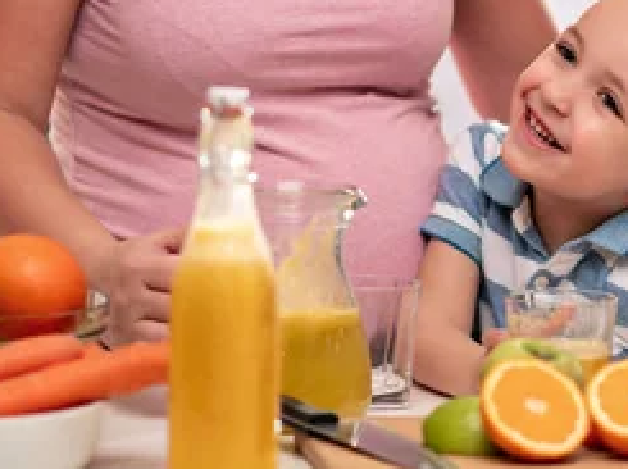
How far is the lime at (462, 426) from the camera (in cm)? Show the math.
Edges: (421, 440), (490, 440)
True span: about 4.6 cm
Apparent span = 490 - 421 = 69 px
Focal length: about 3350 px
Depth = focal length * true span / apparent span = 3350 * 4.6 / 69 = 223.3 cm
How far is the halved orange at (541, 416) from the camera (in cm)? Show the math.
Edges: (480, 410), (588, 410)
True span: about 7.1 cm
Apparent span = 588 - 480 = 108 px
Depth = focal length * true span / apparent span = 3350 * 7.1 / 108 = 220.2 cm
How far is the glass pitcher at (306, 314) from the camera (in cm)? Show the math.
Edges: (309, 184), (318, 408)
True span: about 15.5 cm
Apparent span = sqrt((318 - 309)^2 + (408 - 184)^2) = 224 px
Depth = focal length * true span / apparent span = 3350 * 15.5 / 224 = 231.8 cm
